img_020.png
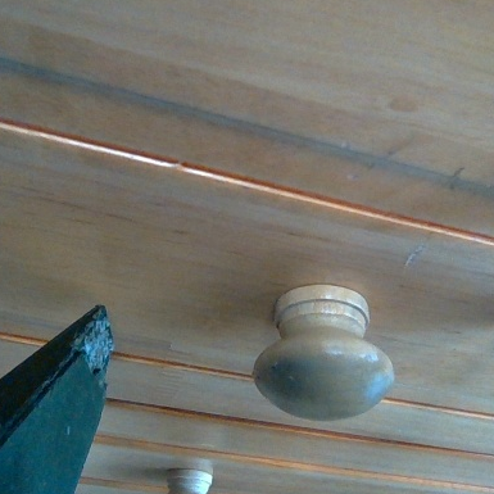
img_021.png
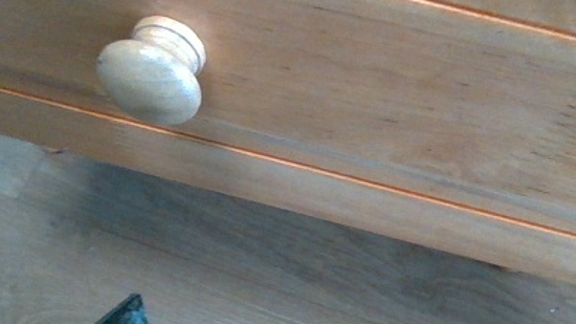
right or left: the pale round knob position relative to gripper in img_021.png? left
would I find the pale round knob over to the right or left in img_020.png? right
